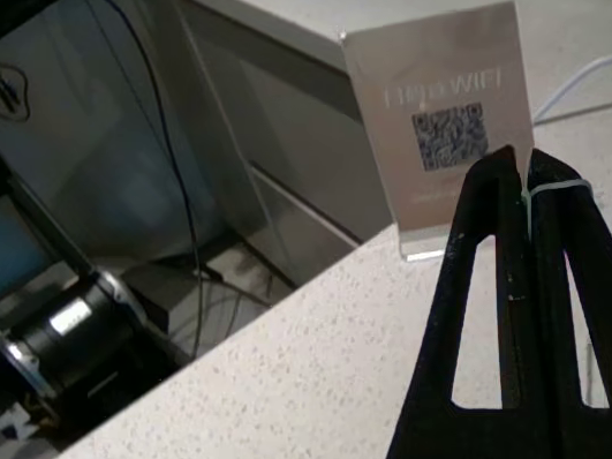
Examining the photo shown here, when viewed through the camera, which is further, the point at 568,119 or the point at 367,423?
the point at 568,119

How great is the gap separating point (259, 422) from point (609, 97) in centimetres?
34.9

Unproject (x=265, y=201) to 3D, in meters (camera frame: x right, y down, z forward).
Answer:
(-0.069, -0.054, 1.445)

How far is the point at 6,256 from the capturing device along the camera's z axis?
1.38m

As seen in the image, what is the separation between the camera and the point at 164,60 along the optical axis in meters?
1.41

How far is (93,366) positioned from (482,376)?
85.9 centimetres

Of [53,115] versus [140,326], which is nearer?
[140,326]

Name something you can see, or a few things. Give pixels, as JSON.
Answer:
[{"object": "thin white string", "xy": [552, 186]}]

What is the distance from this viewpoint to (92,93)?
155.4 centimetres

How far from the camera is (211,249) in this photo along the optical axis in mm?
1839

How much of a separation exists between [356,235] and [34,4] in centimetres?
57.7

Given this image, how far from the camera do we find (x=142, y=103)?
1.60 meters

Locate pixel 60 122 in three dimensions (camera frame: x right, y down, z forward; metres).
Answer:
(-0.457, -0.206, 1.552)

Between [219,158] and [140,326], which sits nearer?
[140,326]

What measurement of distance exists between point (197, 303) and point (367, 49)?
103.1 cm

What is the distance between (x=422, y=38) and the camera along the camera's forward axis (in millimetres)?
401

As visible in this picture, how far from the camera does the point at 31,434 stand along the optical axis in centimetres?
134.6

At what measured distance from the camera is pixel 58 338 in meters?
1.11
